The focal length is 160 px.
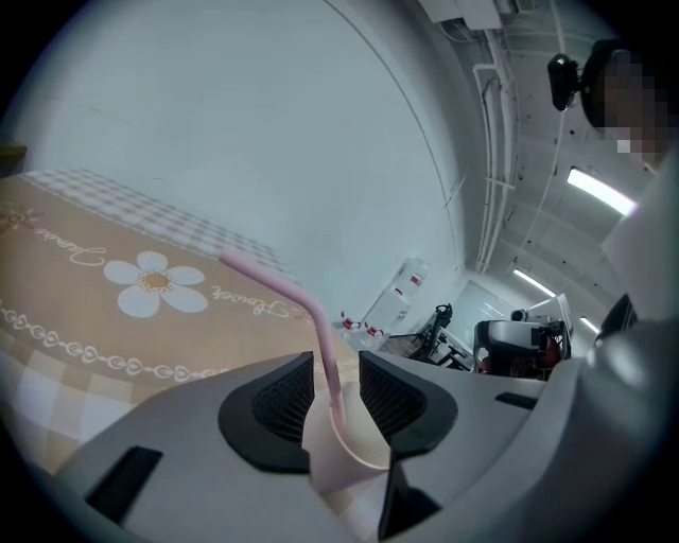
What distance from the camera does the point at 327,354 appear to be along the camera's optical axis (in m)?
0.096

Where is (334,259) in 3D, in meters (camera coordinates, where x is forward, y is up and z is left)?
(1.064, 0.089, 0.032)

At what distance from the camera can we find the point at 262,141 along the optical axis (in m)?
0.512

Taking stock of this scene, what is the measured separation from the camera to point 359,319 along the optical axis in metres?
1.671

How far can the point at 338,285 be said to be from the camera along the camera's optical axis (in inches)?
47.96

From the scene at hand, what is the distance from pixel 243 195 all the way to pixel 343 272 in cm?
80.0

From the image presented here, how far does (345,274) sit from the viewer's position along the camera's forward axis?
1194 mm

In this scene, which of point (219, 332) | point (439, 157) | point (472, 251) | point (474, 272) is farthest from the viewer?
point (474, 272)

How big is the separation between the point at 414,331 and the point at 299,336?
12.750 feet

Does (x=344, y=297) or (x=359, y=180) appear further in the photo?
(x=344, y=297)

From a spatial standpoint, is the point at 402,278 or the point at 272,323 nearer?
the point at 272,323

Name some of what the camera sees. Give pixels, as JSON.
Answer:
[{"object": "straw", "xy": [288, 292]}, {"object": "cup", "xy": [345, 447]}]

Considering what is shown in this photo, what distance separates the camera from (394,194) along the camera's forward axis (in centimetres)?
107.5

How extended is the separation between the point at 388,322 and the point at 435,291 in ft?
6.178

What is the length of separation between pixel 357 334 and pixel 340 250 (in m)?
0.634

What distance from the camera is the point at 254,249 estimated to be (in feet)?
1.853

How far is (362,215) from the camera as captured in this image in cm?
101.4

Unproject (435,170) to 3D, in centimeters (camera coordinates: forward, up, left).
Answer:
(120.3, 95.0, -88.7)
